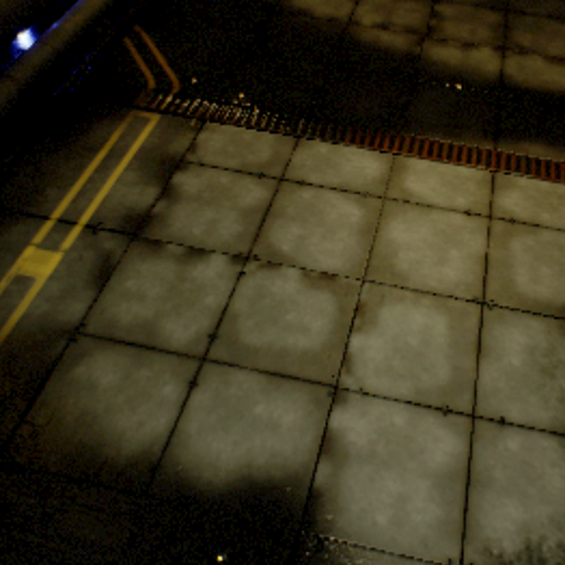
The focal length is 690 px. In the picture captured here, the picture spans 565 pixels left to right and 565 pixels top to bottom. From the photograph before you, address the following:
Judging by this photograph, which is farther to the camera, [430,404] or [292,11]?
[292,11]

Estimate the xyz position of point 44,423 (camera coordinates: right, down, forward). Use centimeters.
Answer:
(-116, 66, 388)

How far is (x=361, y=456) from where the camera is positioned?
368cm

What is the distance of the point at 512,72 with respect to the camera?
5.73m

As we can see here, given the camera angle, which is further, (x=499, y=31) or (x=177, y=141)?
(x=499, y=31)

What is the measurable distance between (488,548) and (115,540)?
1696 millimetres

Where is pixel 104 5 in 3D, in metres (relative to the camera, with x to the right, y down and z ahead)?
(-1.56, -2.47, 6.02)

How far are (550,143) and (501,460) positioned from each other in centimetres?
267

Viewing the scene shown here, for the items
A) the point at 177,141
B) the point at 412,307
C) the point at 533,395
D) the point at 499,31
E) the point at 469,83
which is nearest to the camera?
the point at 533,395

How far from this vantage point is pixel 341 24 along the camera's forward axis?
6.24 meters

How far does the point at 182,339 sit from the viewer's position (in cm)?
415

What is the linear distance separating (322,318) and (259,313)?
369 millimetres

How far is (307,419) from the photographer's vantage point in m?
3.82

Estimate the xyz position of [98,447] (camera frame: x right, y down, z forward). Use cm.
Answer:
(-88, 77, 379)

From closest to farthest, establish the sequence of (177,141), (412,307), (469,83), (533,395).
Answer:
1. (533,395)
2. (412,307)
3. (177,141)
4. (469,83)

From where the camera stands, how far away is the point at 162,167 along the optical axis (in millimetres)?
5044

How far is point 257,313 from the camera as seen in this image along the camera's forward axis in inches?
167

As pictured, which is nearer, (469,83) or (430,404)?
(430,404)

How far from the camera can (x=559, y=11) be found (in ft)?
21.0

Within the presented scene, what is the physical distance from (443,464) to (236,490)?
1.02 meters

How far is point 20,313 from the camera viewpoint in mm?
4301

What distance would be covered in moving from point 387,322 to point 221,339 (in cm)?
96

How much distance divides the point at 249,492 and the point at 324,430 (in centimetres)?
47
